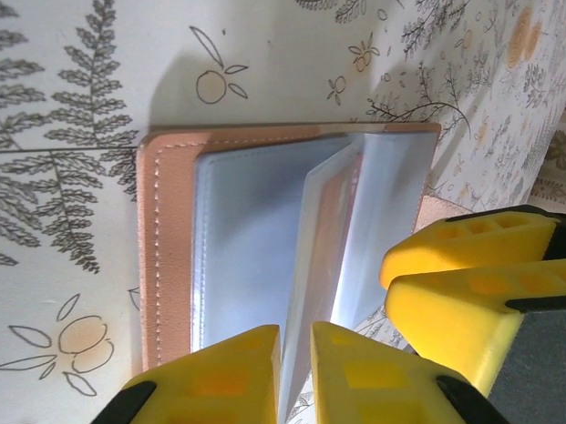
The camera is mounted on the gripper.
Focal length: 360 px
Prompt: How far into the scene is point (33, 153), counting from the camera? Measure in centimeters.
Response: approx. 6.5 centimeters

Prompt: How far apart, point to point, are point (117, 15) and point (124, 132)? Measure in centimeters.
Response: approx. 2.2 centimeters

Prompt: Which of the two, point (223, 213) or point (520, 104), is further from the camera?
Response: point (520, 104)

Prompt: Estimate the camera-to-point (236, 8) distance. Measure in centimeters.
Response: approx. 8.4 centimeters

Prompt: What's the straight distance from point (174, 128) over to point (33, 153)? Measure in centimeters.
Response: approx. 2.9 centimeters

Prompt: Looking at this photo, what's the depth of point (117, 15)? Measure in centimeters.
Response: approx. 6.7 centimeters

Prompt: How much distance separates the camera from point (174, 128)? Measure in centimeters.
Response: approx. 8.3 centimeters

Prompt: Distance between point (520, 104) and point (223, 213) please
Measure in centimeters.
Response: approx. 33.1 centimeters

